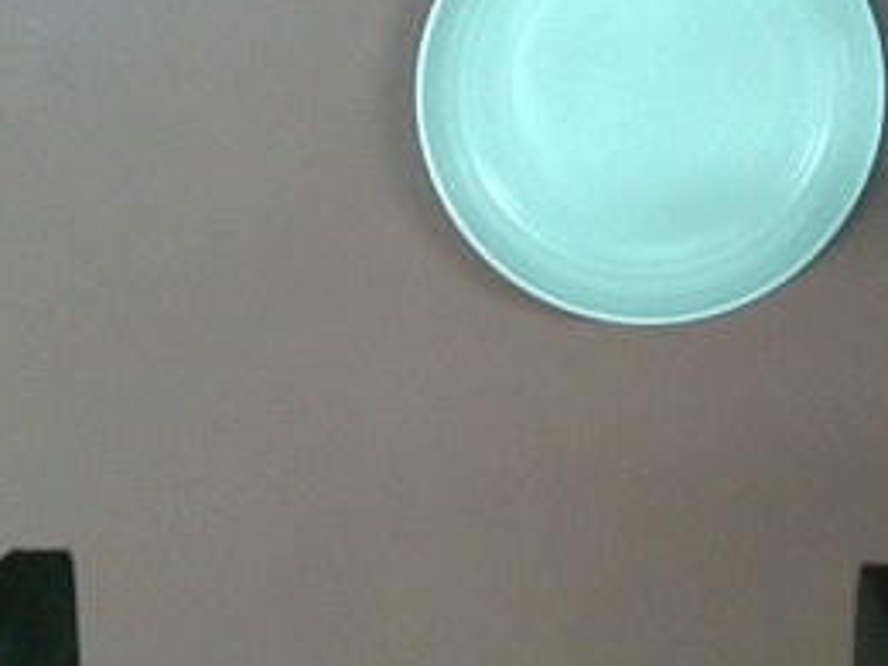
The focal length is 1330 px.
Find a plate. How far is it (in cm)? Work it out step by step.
Position in the image: (650, 52)
Endpoints: (418, 92), (882, 92)
Span in the image = 882 - 418 = 464 px
Real span ~ 18.4 cm
Depth = focal length * real span / span in the image = 1330 * 18.4 / 464 = 52.7 cm
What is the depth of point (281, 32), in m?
0.543
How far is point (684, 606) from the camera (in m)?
0.574
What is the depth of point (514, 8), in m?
0.533
